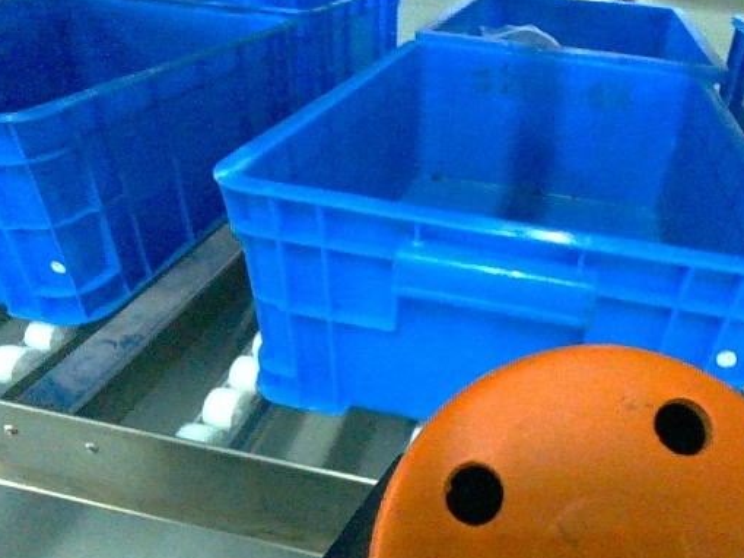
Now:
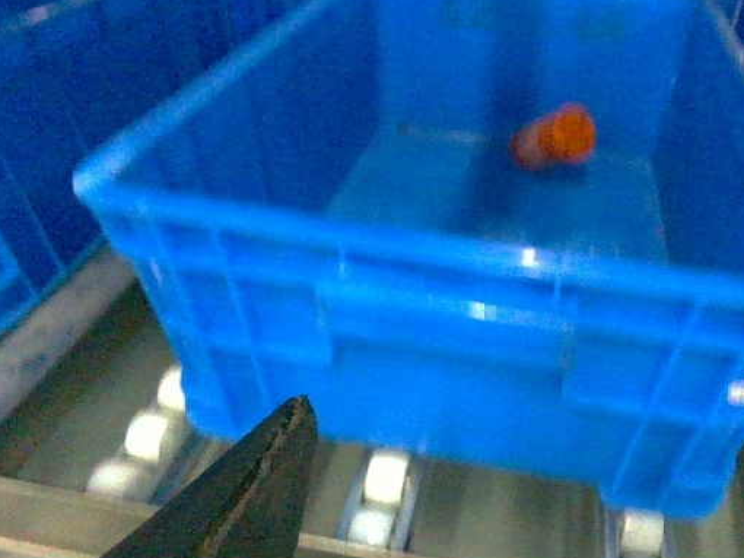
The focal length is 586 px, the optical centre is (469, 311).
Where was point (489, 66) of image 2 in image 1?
[514, 126]
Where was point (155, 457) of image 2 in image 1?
[227, 425]
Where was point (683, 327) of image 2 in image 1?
[679, 291]
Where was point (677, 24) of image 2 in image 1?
[676, 95]
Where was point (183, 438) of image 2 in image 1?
[248, 414]
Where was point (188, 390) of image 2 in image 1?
[264, 363]
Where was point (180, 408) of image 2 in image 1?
[248, 387]
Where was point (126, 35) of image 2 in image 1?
[217, 89]
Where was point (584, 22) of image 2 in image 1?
[596, 92]
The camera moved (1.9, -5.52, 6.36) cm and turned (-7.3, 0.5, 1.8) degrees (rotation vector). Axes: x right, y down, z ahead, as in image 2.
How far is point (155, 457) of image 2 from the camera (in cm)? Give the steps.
In image 1: (227, 425)
Lens distortion: small
Corrected for the turn = (227, 425) rotated by (7.3, -0.5, -1.8) degrees = (228, 357)
Disparity in y = 357 - 457 = -100 px
Pixels from centre = 357 - 311 = 46 px
Depth = (focal length × move down - pixels from centre × move ahead) / disparity = (586 × (-5.52) - 46 × 6.36) / (-100) = (-3234.72 - 292.56) / (-100) = -3527.28 / (-100) = 35.3 cm
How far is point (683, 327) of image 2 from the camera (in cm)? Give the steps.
In image 1: (679, 291)
Lens distortion: small
Corrected for the turn = (679, 291) rotated by (7.3, -0.5, -1.8) degrees = (674, 209)
Disparity in y = 209 - 327 = -118 px
Pixels from centre = 209 - 311 = -102 px
Depth = (focal length × move down - pixels from centre × move ahead) / disparity = (586 × (-5.52) - (-102) × 6.36) / (-118) = (-3234.72 - (-648.72)) / (-118) = -2586 / (-118) = 21.9 cm
